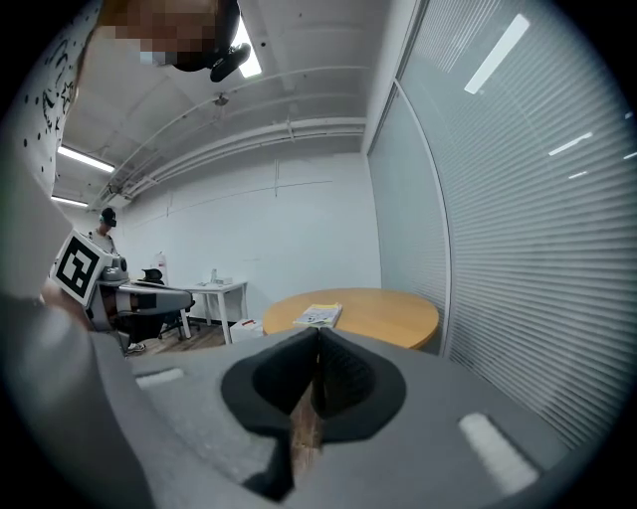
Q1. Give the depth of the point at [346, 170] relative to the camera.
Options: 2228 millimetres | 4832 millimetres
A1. 2228 millimetres

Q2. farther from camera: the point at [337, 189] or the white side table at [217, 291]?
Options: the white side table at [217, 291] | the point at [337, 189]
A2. the point at [337, 189]

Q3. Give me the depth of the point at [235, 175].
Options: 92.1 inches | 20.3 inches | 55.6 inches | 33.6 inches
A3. 92.1 inches

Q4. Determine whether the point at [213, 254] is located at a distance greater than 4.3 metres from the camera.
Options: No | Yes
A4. No

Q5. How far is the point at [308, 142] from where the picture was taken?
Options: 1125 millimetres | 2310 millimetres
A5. 2310 millimetres

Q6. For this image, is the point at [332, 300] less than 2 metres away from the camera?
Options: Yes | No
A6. Yes

